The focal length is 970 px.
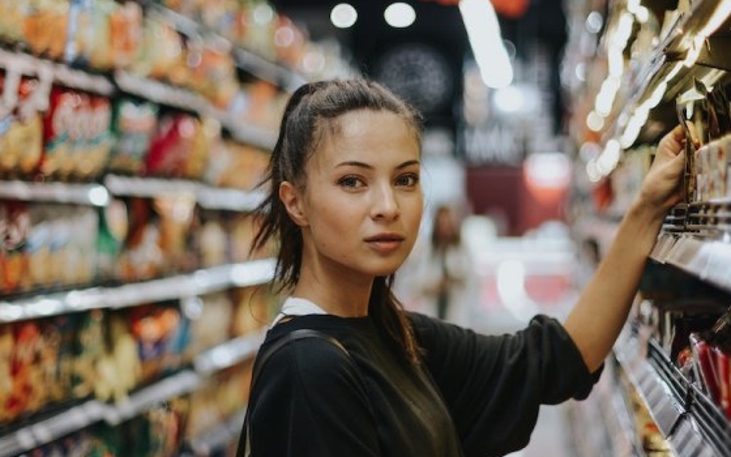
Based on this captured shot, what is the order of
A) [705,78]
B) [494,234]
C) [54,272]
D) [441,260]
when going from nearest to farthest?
[705,78]
[54,272]
[441,260]
[494,234]

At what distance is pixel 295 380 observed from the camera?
1.47 metres

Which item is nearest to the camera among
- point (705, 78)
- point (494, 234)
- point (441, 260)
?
point (705, 78)

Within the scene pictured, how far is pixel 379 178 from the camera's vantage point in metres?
1.63

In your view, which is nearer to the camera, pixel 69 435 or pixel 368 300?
pixel 368 300

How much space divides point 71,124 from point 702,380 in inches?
92.7

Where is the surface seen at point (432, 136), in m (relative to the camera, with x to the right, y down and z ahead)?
(1.07, -1.46, 15.36)

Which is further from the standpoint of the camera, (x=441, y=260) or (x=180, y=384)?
(x=441, y=260)

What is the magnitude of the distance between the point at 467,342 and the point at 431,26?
1382 centimetres

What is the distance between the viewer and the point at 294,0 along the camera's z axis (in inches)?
491

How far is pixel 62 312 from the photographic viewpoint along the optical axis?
315cm

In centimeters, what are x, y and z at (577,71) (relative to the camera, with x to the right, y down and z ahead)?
(133, -98, 605)

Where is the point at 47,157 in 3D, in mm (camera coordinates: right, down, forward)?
(-999, -224, 3041)

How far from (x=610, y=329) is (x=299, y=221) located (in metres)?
0.67

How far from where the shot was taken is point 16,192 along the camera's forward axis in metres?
2.85

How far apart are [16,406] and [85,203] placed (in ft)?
2.52

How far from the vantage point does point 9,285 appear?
2.86 m

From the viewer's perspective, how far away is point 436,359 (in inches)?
79.4

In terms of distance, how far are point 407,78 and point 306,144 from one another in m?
13.7

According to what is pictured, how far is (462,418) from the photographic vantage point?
6.54 feet

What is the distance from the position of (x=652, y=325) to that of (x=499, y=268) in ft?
34.6

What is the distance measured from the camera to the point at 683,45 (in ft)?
5.02
